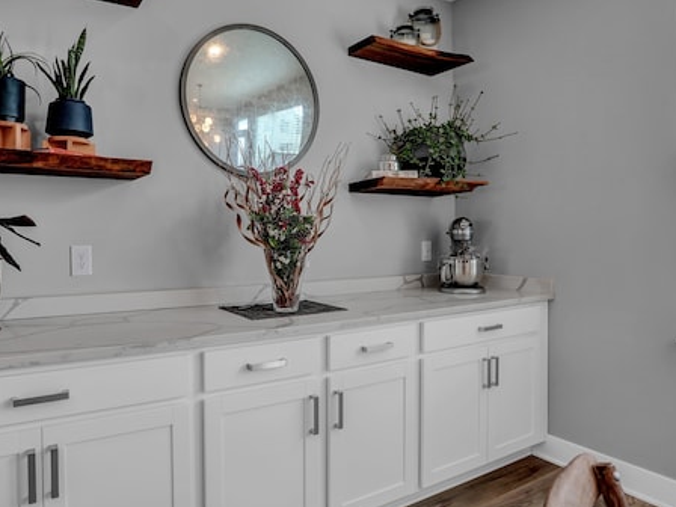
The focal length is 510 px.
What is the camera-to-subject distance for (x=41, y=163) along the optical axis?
1644 mm

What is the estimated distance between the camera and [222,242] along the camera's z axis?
2278 mm

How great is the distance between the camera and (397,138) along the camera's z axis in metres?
2.83

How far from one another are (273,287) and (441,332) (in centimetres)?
75

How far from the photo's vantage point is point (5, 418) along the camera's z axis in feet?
4.21

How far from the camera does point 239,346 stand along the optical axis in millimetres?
1683

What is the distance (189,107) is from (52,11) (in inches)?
24.8

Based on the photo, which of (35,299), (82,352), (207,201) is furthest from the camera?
(207,201)

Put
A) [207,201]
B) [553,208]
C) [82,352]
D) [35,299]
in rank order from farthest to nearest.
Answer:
[553,208], [207,201], [35,299], [82,352]

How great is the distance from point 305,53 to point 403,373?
1.60 meters

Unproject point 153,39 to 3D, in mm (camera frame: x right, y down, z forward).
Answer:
(-785, -905, 2065)

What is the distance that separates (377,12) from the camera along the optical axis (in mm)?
2796

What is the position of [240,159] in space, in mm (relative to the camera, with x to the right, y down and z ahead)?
(-455, -438, 2319)

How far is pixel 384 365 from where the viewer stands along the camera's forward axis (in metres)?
2.07

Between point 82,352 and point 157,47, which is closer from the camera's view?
point 82,352

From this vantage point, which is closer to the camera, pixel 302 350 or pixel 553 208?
pixel 302 350

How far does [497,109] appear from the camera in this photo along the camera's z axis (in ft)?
9.64

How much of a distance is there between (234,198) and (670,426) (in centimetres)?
210

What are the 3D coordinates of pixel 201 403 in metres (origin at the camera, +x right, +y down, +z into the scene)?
(-0.44, 0.48, 1.61)

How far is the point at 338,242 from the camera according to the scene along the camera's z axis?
2664 millimetres

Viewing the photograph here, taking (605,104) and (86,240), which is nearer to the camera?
(86,240)

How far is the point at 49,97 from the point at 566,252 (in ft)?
8.05

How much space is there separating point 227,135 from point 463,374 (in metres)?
1.51
